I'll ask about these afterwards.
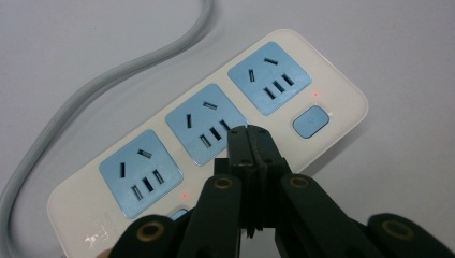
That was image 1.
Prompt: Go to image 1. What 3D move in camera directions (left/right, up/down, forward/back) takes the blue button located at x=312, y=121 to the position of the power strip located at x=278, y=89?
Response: left by 1.5 cm, up by 1.7 cm, forward by 0.7 cm

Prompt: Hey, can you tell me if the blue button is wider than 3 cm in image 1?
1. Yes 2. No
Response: 2

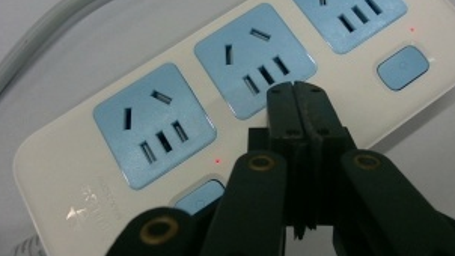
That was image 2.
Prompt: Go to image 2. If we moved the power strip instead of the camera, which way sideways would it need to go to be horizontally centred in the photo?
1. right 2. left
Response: 2

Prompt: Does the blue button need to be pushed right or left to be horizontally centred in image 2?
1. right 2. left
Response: 2

